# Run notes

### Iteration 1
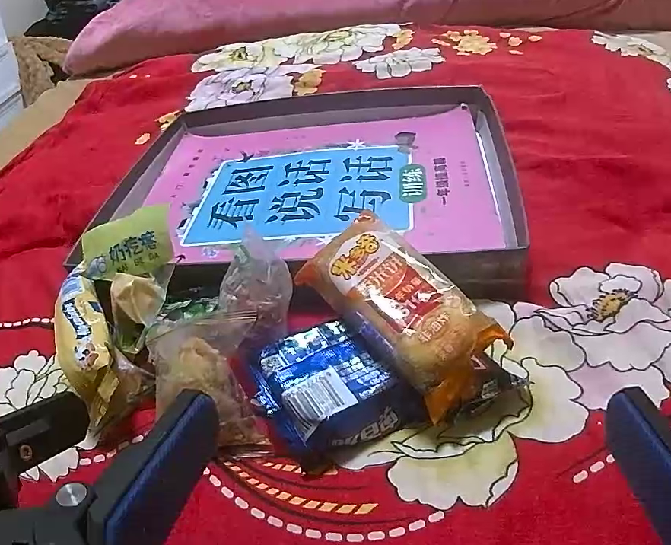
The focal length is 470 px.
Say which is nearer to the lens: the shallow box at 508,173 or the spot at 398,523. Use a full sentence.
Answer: Checking the shallow box at 508,173 against the spot at 398,523, the one with less depth is the spot at 398,523.
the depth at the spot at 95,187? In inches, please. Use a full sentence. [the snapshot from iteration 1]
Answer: The spot at 95,187 is at a depth of 16.3 inches.

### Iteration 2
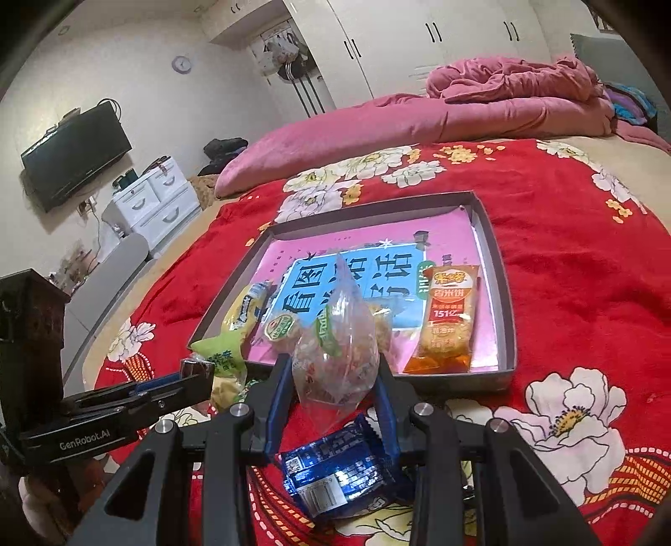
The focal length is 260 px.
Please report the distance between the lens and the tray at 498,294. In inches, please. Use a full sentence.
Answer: From where the picture was taken, the tray at 498,294 is about 6.9 inches away.

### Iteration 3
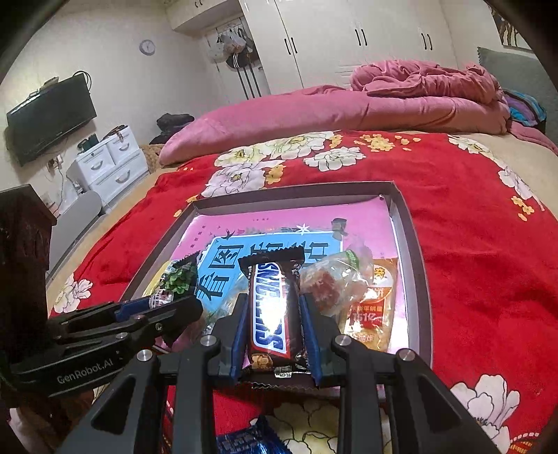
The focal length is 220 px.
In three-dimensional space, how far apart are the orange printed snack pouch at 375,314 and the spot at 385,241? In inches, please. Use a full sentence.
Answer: The distance separating the orange printed snack pouch at 375,314 and the spot at 385,241 is roughly 3.8 inches.
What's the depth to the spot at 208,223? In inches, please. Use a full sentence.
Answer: From the lens, the spot at 208,223 is about 12.4 inches away.
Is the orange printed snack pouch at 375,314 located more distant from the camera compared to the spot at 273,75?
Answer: No
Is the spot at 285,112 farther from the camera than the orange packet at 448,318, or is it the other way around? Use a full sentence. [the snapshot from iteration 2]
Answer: Comparing the spot at 285,112 with the orange packet at 448,318, the object at greater depth is the spot at 285,112.
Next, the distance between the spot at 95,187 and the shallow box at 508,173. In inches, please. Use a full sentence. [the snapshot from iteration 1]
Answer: Measured in 3D, the distance from the spot at 95,187 to the shallow box at 508,173 is 14.7 inches.
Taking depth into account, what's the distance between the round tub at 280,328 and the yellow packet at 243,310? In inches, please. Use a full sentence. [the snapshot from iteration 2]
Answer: Going straight from the round tub at 280,328 to the yellow packet at 243,310 covers 2.7 inches.
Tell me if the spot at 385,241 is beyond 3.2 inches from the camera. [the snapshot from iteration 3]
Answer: Yes
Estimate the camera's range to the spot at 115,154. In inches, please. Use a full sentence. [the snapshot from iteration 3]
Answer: The camera depth at the spot at 115,154 is 44.3 inches.
